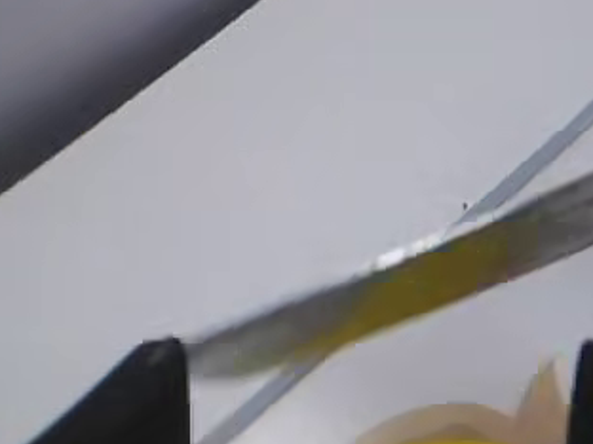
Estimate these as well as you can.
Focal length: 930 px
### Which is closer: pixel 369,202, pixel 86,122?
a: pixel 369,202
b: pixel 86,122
a

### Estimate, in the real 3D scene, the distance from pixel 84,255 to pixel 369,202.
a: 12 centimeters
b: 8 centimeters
a

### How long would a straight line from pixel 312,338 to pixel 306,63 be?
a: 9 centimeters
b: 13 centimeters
b

